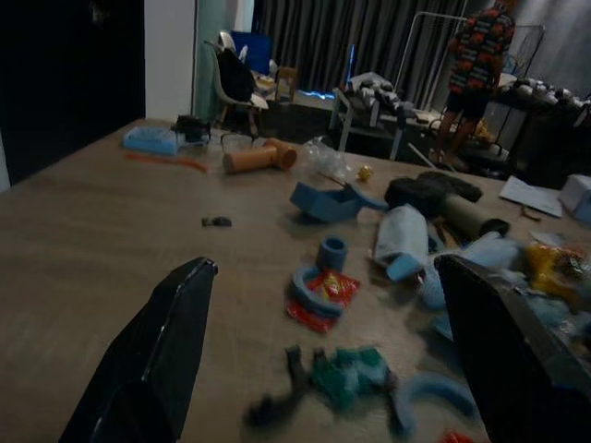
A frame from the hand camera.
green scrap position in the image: (346, 374)
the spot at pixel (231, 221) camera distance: 449 mm.
